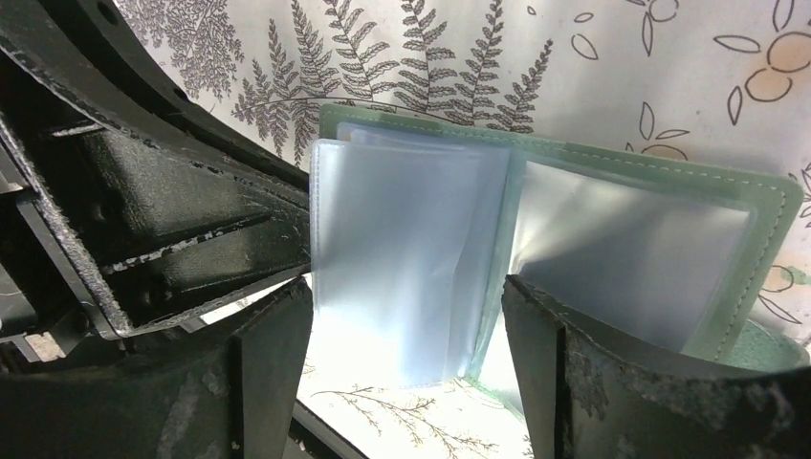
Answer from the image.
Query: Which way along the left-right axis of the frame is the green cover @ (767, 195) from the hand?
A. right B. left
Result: A
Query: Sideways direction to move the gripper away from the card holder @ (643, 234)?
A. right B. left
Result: B
